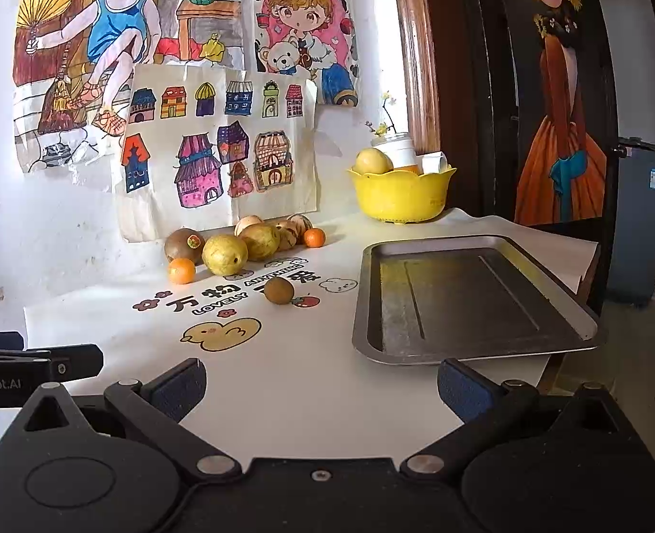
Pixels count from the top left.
the spot at pixel (189, 282) camera distance ... 17.5 inches
the spot at pixel (368, 145) vs the spot at pixel (271, 207) depth delta ... 5.5 inches
d(the spot at pixel (392, 183), the spot at pixel (189, 282)) ... 15.0 inches
the spot at pixel (392, 183) depth from viewpoint ... 24.3 inches
distance camera to the spot at pixel (368, 444) ... 8.7 inches
range to the spot at pixel (358, 268) ... 19.9 inches
the spot at pixel (368, 253) depth value ... 20.2 inches
